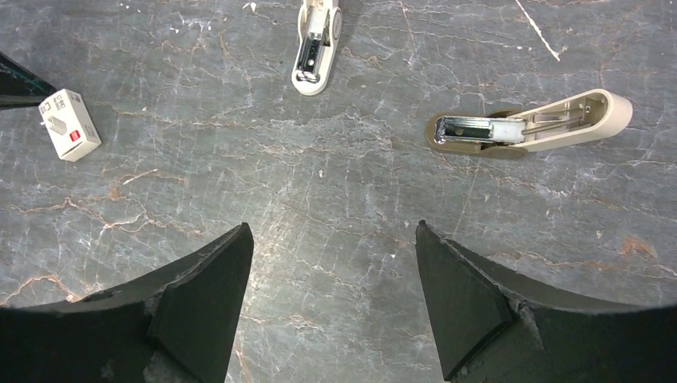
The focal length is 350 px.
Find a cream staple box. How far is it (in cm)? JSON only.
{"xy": [66, 119], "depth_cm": 29.1}
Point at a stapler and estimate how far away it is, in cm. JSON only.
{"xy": [583, 119], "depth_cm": 17.6}
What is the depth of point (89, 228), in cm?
29.0
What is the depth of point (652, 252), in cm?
21.5
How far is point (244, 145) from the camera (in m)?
0.274
